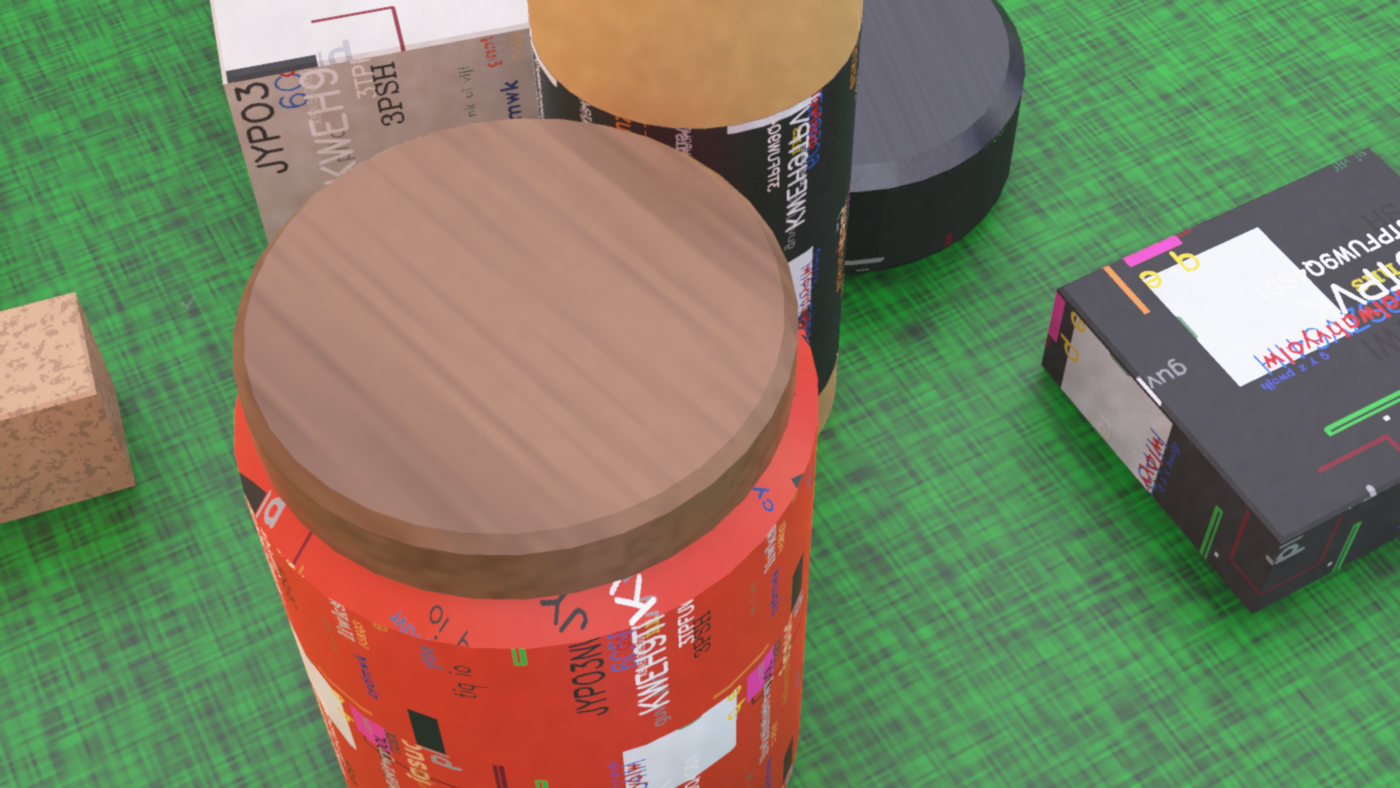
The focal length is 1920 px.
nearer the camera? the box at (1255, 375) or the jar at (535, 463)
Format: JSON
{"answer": "jar"}
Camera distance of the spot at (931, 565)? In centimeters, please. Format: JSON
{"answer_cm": 39.3}
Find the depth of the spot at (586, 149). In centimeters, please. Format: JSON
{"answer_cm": 29.1}
